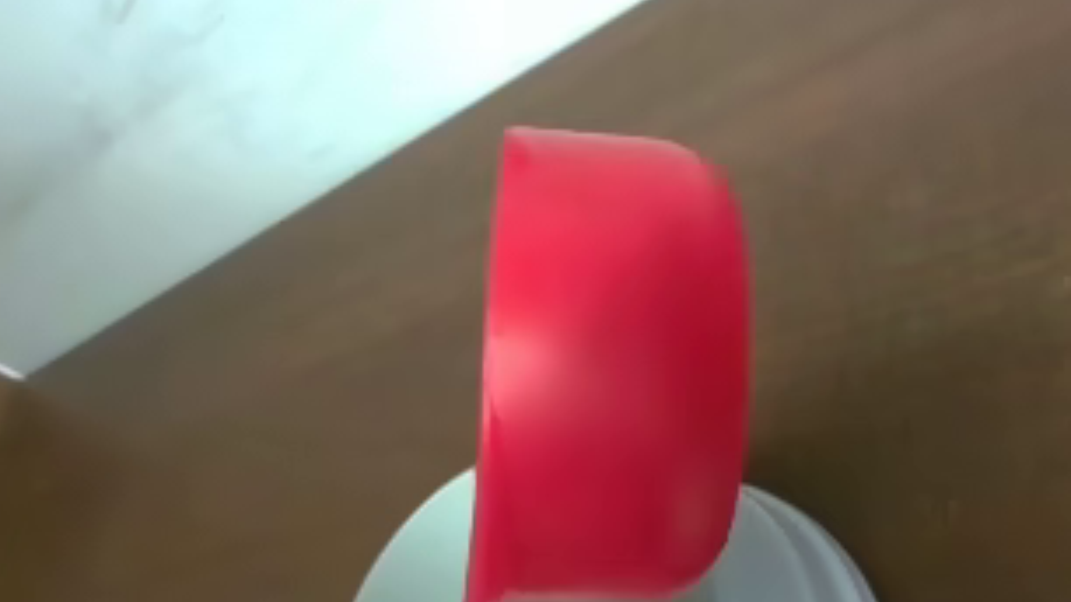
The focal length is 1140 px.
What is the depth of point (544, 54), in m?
0.623
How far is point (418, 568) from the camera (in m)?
0.345
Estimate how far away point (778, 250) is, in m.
0.417
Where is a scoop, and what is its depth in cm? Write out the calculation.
Pixel: (610, 467)
Endpoints: (483, 422), (745, 443)
Size in the image = sqrt((745 - 483)**2 + (443 - 422)**2) = 263 px
Real size ~ 2.6 cm
Distance = focal length * real size / size in the image = 1140 * 2.6 / 263 = 11.3 cm
